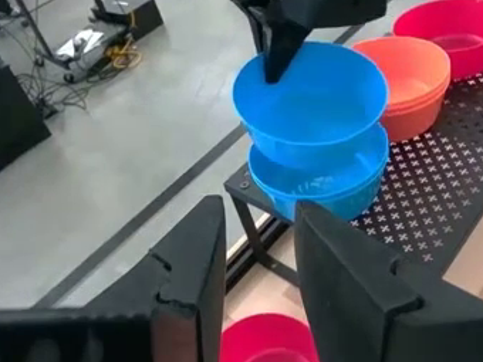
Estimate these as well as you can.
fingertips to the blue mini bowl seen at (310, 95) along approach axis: 310 mm
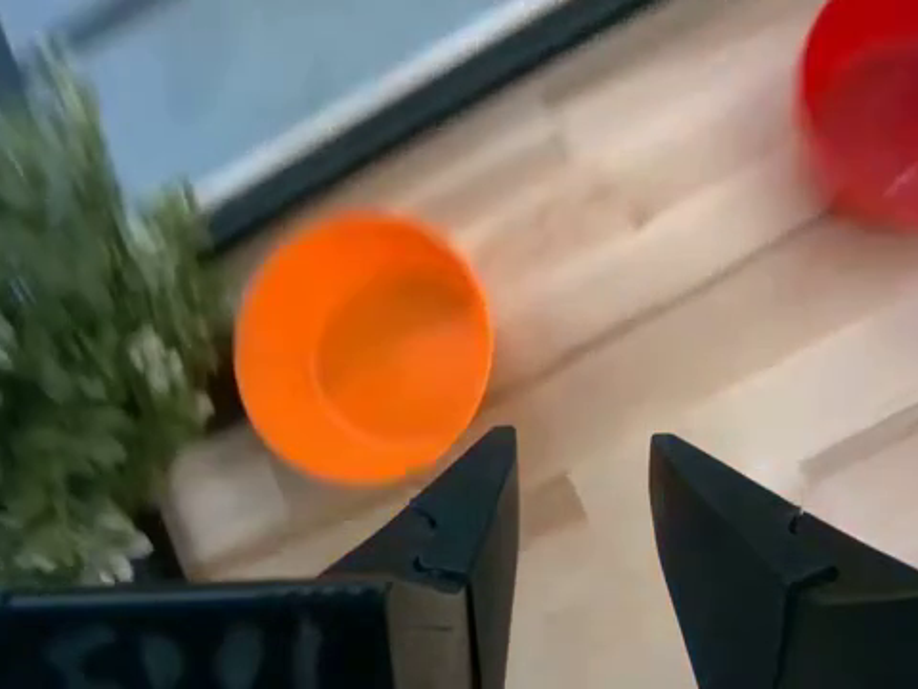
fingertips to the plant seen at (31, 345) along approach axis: 75 mm
